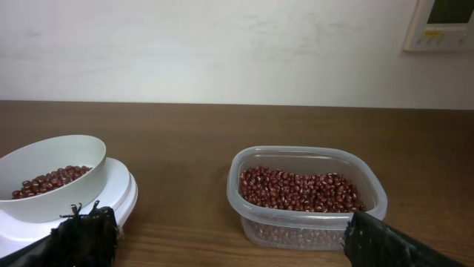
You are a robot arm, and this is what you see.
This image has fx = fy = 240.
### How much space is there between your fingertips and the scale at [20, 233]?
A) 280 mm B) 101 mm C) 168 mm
A) 280 mm

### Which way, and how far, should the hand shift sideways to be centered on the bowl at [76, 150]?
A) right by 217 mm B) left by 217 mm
B) left by 217 mm

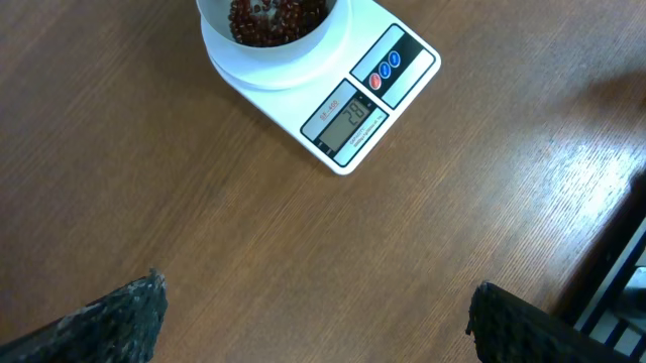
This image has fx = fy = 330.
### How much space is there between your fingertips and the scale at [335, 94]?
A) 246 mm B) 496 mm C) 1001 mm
A) 246 mm

